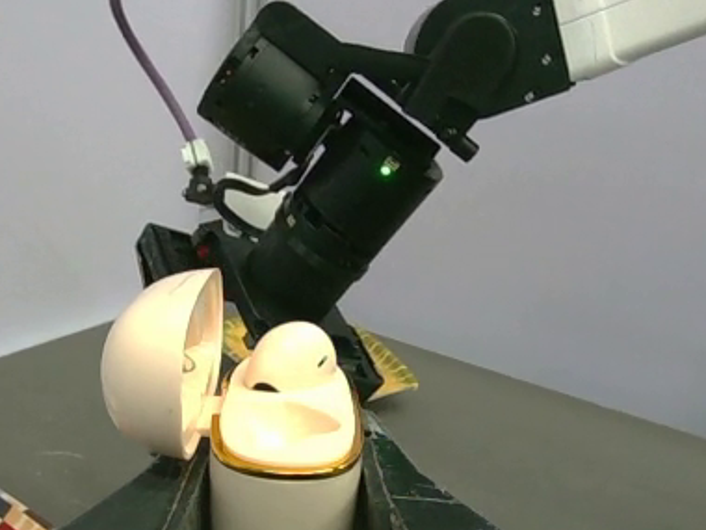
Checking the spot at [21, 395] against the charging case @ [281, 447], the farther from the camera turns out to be the spot at [21, 395].
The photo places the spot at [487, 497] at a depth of 0.587 m.
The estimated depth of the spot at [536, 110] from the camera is 0.821 m.
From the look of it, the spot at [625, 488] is 0.625 m from the camera.
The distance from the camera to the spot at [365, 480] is 0.109 m.
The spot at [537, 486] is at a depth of 0.612 m.
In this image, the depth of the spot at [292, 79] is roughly 0.351 m.
